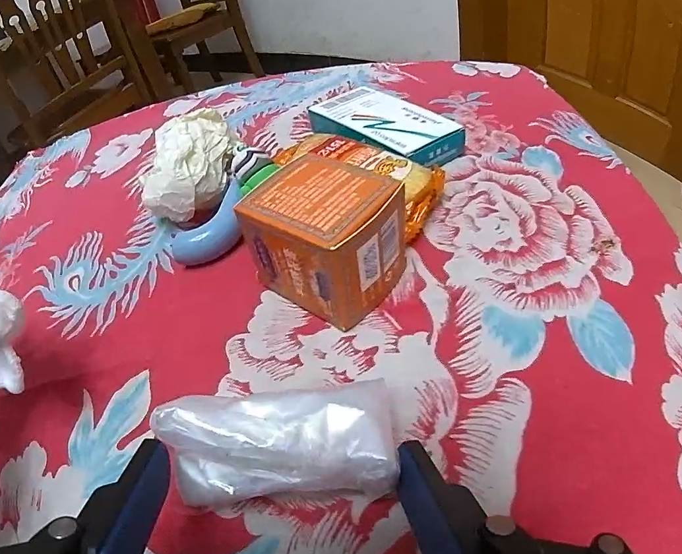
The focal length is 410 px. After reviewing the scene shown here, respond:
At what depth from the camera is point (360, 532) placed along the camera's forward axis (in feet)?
0.351

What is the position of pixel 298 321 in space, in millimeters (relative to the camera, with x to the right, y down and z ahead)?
(-17, 18, 163)

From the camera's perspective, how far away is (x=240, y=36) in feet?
5.039

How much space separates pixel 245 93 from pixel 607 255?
0.310 metres

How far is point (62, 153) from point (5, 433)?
31.6 cm

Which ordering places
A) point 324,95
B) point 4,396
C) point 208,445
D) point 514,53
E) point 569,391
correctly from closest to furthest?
point 208,445 < point 569,391 < point 4,396 < point 324,95 < point 514,53

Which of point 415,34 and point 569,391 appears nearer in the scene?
point 569,391

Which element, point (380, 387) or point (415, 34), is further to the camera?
point (415, 34)

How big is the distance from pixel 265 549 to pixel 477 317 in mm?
116

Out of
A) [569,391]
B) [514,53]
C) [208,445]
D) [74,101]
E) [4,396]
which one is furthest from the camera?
[514,53]

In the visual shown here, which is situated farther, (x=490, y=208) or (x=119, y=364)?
(x=490, y=208)

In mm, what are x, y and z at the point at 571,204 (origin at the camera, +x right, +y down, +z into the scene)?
(127, -44, 196)

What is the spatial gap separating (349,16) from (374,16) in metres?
0.114

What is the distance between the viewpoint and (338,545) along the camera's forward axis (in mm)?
105

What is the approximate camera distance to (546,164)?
22.3cm

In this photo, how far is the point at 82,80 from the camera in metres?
0.830

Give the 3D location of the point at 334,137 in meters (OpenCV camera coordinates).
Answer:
(-0.002, -0.078, 0.218)

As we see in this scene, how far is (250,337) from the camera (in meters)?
0.160

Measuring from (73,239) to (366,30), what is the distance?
4.964 feet

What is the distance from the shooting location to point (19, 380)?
104mm

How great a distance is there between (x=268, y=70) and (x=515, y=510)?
6.746 feet

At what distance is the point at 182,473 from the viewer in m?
0.106

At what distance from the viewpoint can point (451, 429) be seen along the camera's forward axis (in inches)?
5.00
